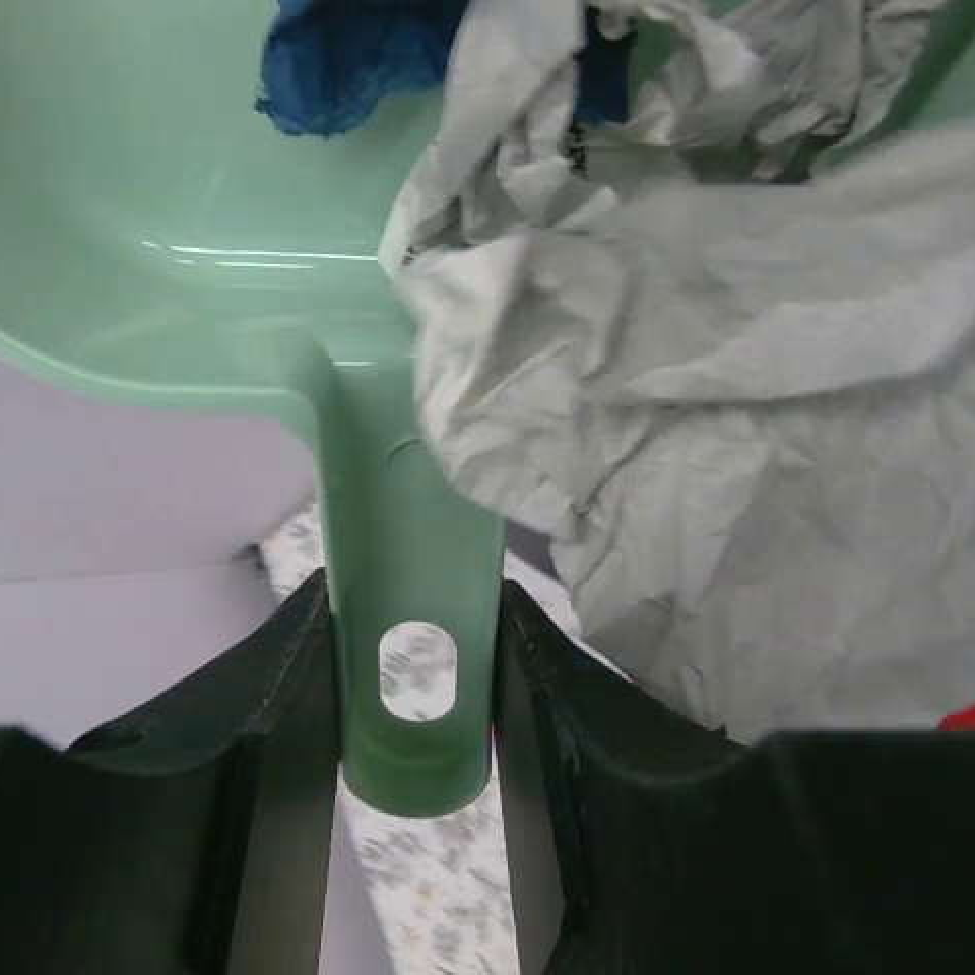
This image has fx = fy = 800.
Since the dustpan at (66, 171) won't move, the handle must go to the left in the image to meet it.
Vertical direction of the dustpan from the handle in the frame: up
